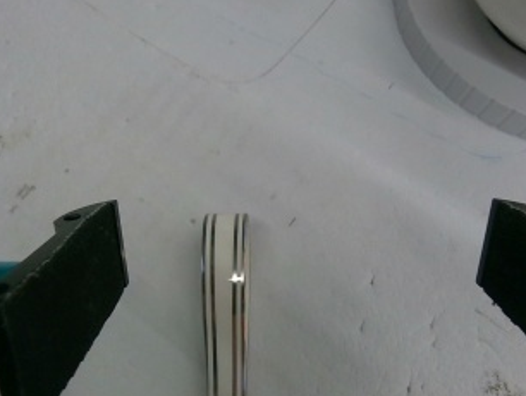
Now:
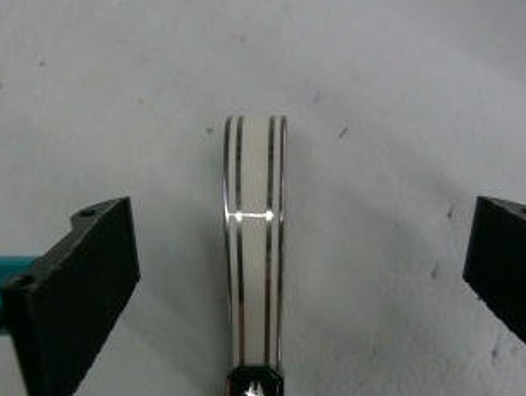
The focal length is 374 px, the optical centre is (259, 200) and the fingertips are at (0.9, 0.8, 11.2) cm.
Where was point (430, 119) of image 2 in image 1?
[356, 210]
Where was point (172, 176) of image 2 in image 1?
[164, 256]
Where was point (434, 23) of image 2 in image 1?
[357, 140]
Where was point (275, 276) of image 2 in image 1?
[240, 328]
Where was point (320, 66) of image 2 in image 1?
[275, 172]
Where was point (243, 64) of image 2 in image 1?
[218, 171]
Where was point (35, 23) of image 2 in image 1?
[62, 140]
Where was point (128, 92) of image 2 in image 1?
[131, 192]
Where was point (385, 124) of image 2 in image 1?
[323, 215]
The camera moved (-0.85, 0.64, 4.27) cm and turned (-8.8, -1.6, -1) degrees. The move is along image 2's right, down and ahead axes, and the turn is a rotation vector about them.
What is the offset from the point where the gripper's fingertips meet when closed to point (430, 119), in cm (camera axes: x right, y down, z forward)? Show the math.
In image 1: (356, 210)
Lens distortion: small
Without the rotation = (356, 210) rotated by (8.8, 1.6, 1) degrees = (368, 154)
Shift in x = 368 − 430 = -62 px
Pixels from centre = 368 − 259 = 109 px
Depth = (focal length × move right − pixels from centre × move ahead) ÷ shift = (374 × (-0.85) − 109 × 4.27) ÷ (-62) = (-317.9 − 465.43) ÷ (-62) = -783.33 ÷ (-62) = 12.6 cm
Right of the camera = (x − centre x) × depth ÷ focal length = (430 − 259) × 12.6 ÷ 374 = 5.8 cm
Down from the camera = (y − centre y) × depth ÷ focal length = (119 − 200) × 12.6 ÷ 374 = -2.7 cm
From the fingertips = (right, down, depth) − fingertips = (5.8, -2.7, 12.6) − (0.9, 0.8, 11.2) = (4.9, -3.5, 1.4) cm
If I closed now, would that point be between the fingertips? no
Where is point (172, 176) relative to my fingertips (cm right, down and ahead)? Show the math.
In image 1: (164, 256)
Lens distortion: small
Without the rotation = (164, 256) rotated by (8.8, 1.6, 1) degrees = (176, 196)
Shift in y = 196 − 176 = 20 px
Pixels from centre = 196 − 200 = -4 px
Depth = (focal length × move down − pixels from centre × move ahead) ÷ shift = (374 × 0.64 − (-4) × 4.27) ÷ 20 = (239.36 − (-17.08)) ÷ 20 = 256.44 ÷ 20 = 12.8 cm
Right of the camera = (x − centre x) × depth ÷ focal length = (172 − 259) × 12.8 ÷ 374 = -3.0 cm
Down from the camera = (y − centre y) × depth ÷ focal length = (176 − 200) × 12.8 ÷ 374 = -0.8 cm
From the fingertips = (right, down, depth) − fingertips = (-3.0, -0.8, 12.8) − (0.9, 0.8, 11.2) = (-3.9, -1.6, 1.6) cm
If I closed now, would that point be between the fingertips? no
